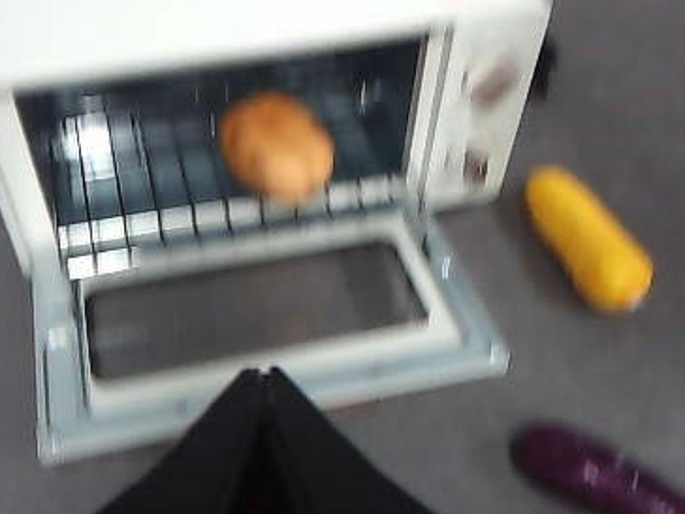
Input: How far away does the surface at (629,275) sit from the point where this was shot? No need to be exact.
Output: Approx. 609 mm
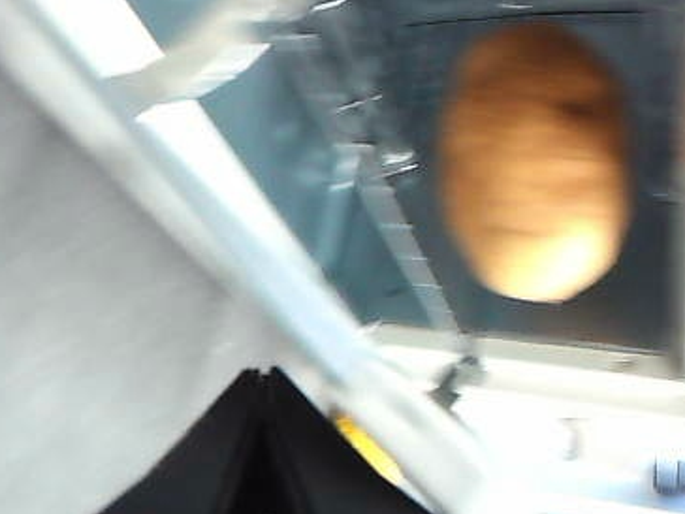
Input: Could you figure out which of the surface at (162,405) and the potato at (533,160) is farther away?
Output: The surface at (162,405)
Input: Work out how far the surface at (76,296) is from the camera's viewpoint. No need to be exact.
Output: Approx. 291 mm
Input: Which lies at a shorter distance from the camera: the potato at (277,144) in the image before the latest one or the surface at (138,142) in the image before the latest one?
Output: The potato at (277,144) in the image before the latest one
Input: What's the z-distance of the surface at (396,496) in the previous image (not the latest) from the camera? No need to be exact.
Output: Approx. 92 mm
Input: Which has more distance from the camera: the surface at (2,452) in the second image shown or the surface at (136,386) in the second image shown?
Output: The surface at (136,386) in the second image shown
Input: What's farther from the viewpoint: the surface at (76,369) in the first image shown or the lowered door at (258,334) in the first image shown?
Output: The lowered door at (258,334) in the first image shown
